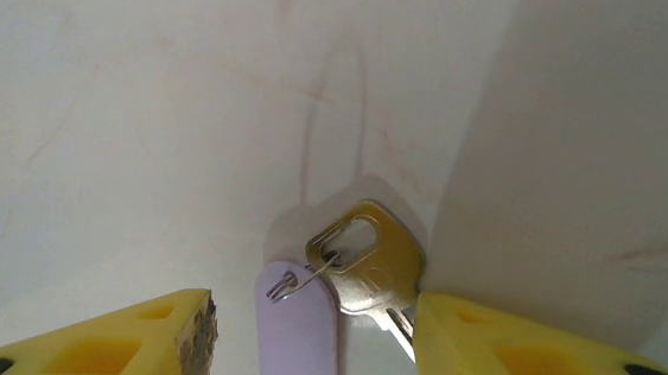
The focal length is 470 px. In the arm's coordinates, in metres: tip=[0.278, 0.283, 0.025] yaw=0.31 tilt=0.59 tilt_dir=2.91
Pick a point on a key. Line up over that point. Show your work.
Key: at (367, 261)
Spot straight below the gripper: (342, 290)
Offset right in the image ≈ 0.006 m
Offset up in the image ≈ 0.008 m
Image right, in the arm's axes = (cos(yaw), sin(yaw)) = (cos(0.31), sin(0.31)) = (0.952, 0.305)
Image up, in the arm's axes = (-sin(yaw), cos(yaw)) = (-0.305, 0.952)
Move = offset right * image right + offset up * image up = 0.006 * (0.952, 0.305) + 0.008 * (-0.305, 0.952) = (0.003, 0.009) m
Goal = tip + move = (0.278, 0.283) + (0.003, 0.009) = (0.281, 0.292) m
Length of the move = sqrt(0.003^2 + 0.009^2) = 0.009 m
Lined up before the move (within 0.02 m)? 0.009 < 0.02, so yes
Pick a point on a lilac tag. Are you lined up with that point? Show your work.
Lilac tag: at (298, 337)
Spot straight below the gripper: (342, 290)
Offset right in the image ≈ -0.012 m
Offset up in the image ≈ -0.016 m
Image right, in the arm's axes = (cos(yaw), sin(yaw)) = (cos(0.31), sin(0.31)) = (0.952, 0.305)
Image up, in the arm's axes = (-sin(yaw), cos(yaw)) = (-0.305, 0.952)
Move = offset right * image right + offset up * image up = -0.012 * (0.952, 0.305) + (-0.016) * (-0.305, 0.952) = (-0.007, -0.019) m
Goal = tip + move = (0.278, 0.283) + (-0.007, -0.019) = (0.271, 0.264) m
Length of the move = sqrt((-0.007)^2 + (-0.019)^2) = 0.02025 m
Lined up (within 0.02 m)? 0.02025 >= 0.02, so no
